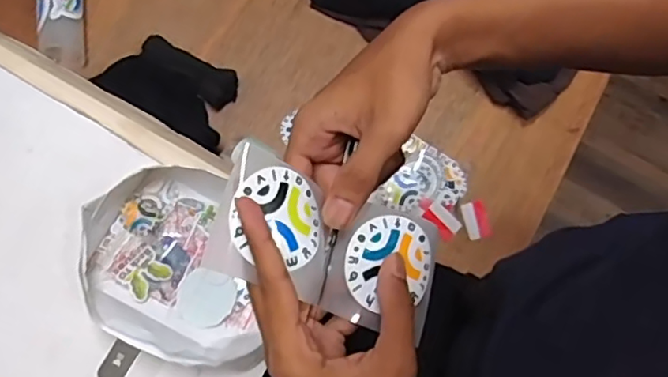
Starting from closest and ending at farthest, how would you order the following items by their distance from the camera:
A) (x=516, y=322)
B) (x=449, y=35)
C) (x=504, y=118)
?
(x=449, y=35) < (x=516, y=322) < (x=504, y=118)

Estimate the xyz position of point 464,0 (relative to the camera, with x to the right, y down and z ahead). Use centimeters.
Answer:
(8.1, -11.6, 36.6)

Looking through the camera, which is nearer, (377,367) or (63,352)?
(377,367)

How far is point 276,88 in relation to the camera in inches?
30.49

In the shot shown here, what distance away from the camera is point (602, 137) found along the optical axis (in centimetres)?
158.1

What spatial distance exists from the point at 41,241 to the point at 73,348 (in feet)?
0.35

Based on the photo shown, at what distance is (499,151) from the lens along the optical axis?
76.2 cm

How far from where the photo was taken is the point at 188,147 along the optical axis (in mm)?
599

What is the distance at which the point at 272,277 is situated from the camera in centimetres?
32.0

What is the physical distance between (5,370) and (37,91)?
0.874 feet

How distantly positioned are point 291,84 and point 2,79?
1.085 ft

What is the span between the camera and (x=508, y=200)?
2.474ft

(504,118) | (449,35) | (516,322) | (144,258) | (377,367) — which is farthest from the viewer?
(504,118)

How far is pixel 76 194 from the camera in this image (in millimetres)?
574

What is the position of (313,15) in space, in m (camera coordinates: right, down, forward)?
(-0.027, -0.231, 0.794)

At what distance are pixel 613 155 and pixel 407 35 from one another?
1.41 meters

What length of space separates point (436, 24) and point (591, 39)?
111 millimetres

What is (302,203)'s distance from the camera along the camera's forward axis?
350 mm

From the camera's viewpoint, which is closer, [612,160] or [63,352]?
[63,352]

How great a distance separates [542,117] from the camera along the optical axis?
77.0 cm

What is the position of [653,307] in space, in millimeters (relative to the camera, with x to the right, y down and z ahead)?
(190, 71, 354)

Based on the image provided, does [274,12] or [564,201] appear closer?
[274,12]

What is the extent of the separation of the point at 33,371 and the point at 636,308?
1.668ft
